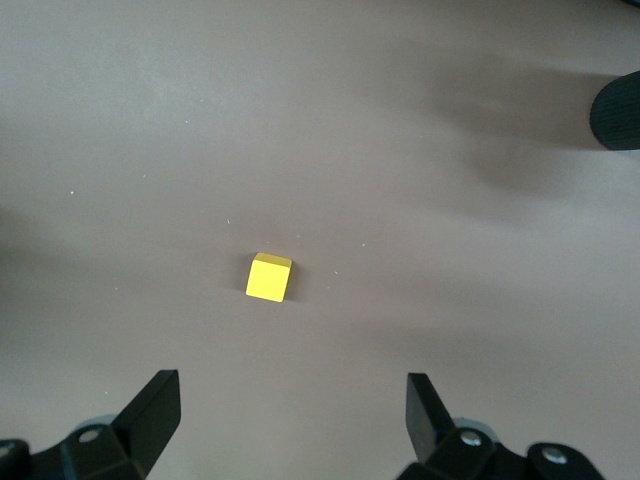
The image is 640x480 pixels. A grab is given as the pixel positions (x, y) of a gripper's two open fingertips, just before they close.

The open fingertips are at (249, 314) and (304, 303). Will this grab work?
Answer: No

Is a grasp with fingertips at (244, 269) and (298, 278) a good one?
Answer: Yes

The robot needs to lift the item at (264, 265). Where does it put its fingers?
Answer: [[246, 269], [295, 280]]

